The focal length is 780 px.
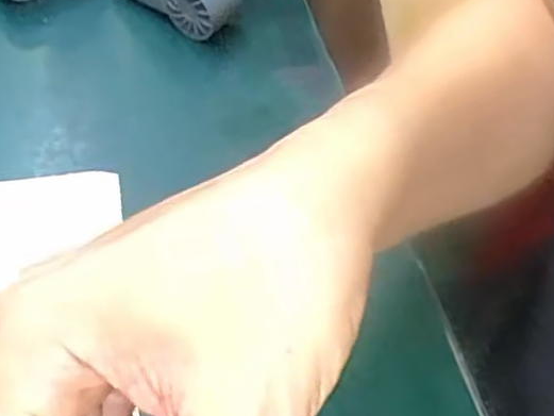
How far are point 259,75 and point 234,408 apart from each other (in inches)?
12.91

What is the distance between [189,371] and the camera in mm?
180

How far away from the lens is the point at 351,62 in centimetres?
63.3

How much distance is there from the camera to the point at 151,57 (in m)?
0.484

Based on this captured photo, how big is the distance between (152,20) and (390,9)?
6.07 inches

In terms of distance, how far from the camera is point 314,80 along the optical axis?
0.481 metres

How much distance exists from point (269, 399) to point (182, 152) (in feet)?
0.906

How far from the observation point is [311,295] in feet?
0.621

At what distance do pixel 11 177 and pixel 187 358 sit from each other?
0.881 feet

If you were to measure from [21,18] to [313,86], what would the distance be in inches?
7.70

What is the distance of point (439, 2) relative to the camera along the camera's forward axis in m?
0.505

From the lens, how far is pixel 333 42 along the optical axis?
2.024 feet

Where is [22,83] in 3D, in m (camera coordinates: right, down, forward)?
(-0.152, -0.074, 0.449)

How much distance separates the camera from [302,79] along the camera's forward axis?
0.482 meters

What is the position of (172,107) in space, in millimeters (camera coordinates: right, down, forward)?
(-63, -60, 461)

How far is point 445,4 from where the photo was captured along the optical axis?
0.507 metres

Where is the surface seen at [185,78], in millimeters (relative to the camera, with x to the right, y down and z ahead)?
(-57, -81, 478)
